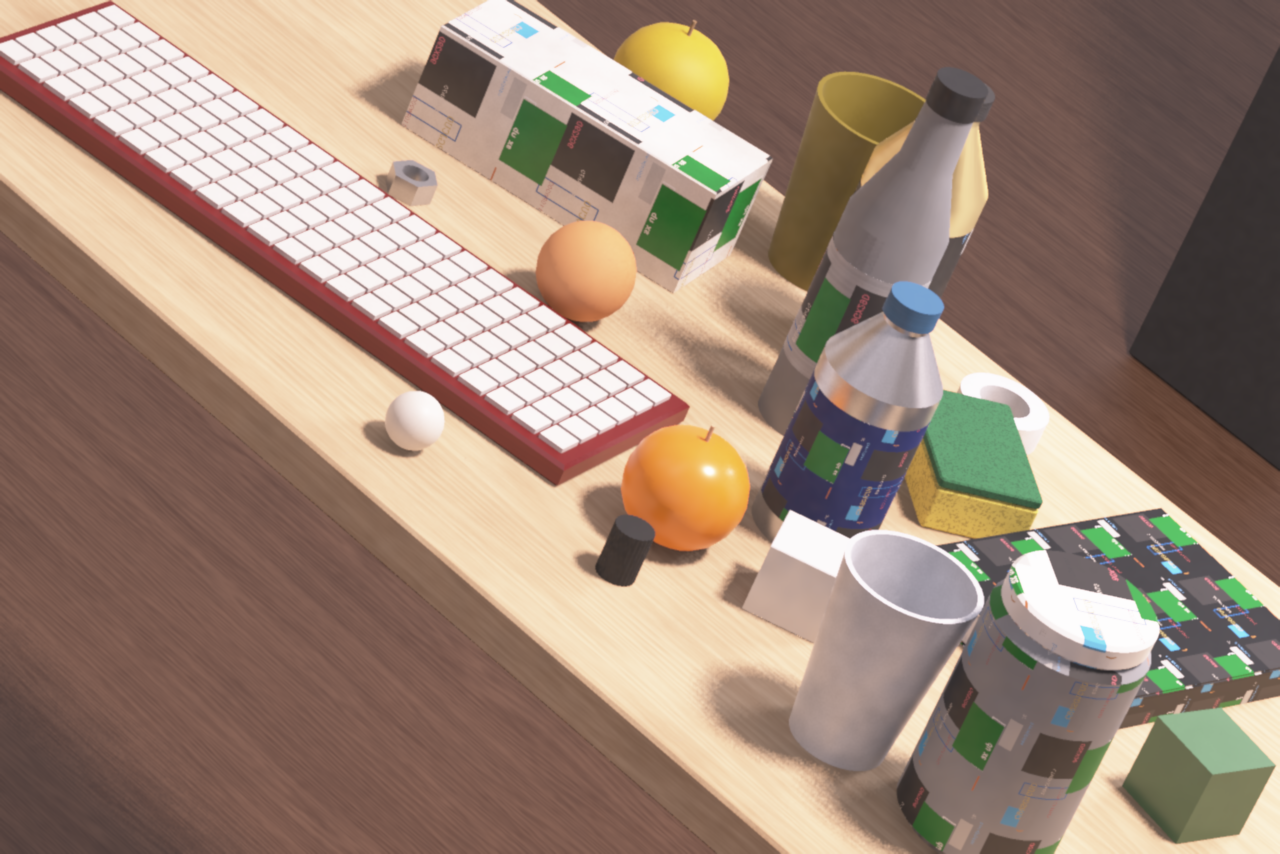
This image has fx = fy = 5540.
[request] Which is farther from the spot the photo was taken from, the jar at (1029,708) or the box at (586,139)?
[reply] the box
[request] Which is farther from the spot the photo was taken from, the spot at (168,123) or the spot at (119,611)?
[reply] the spot at (119,611)
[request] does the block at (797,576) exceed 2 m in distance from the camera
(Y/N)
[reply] Y
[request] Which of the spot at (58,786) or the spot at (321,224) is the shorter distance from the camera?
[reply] the spot at (321,224)
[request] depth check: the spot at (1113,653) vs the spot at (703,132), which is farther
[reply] the spot at (703,132)
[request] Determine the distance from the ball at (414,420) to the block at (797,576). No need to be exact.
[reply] about 0.2 m
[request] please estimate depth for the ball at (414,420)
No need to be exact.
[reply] about 2.9 m
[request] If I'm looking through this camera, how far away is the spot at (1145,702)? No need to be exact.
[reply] about 3.0 m
